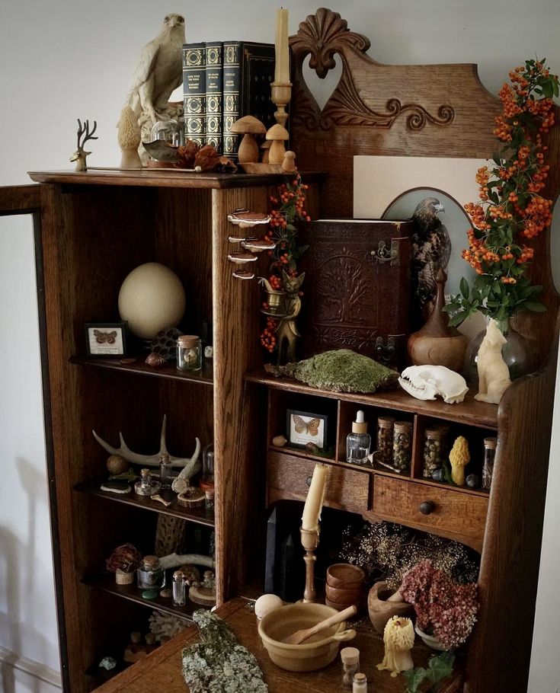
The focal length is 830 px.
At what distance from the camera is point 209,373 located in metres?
2.13

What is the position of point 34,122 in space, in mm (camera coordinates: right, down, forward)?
(-797, -729, 2697)

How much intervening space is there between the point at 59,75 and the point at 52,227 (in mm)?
689

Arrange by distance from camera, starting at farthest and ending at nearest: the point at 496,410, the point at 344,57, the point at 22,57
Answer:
the point at 22,57
the point at 344,57
the point at 496,410

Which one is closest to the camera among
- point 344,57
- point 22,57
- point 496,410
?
point 496,410

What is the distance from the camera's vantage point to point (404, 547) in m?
1.97

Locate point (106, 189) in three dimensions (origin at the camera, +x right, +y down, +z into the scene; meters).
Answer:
(-0.49, -0.44, 2.34)

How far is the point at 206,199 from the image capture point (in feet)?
7.86

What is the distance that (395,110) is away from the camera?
2.01 m

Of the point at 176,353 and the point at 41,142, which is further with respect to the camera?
the point at 41,142

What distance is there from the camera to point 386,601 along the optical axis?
6.02ft

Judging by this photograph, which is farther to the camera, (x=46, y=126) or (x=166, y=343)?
(x=46, y=126)

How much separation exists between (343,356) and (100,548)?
1089 mm

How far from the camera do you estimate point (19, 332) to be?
271 cm

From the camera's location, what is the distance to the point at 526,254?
175 centimetres

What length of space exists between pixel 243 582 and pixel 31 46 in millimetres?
1788

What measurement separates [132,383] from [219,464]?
62 cm

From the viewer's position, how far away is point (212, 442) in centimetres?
254

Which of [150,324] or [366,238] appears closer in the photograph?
[366,238]

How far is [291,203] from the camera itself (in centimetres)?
199

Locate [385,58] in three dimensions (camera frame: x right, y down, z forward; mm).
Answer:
(262, -714, 2057)

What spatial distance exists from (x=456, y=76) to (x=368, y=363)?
692 mm

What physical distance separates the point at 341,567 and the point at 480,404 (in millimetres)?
540
